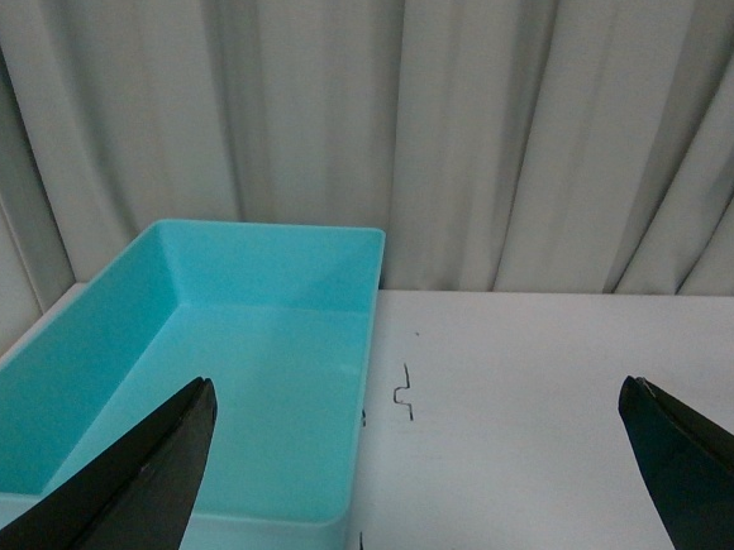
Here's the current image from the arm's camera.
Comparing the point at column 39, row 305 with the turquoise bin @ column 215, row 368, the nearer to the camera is the turquoise bin @ column 215, row 368.
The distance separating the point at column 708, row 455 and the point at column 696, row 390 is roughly 47.1 cm.
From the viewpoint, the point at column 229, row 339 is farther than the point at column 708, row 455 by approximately 43.4 cm.
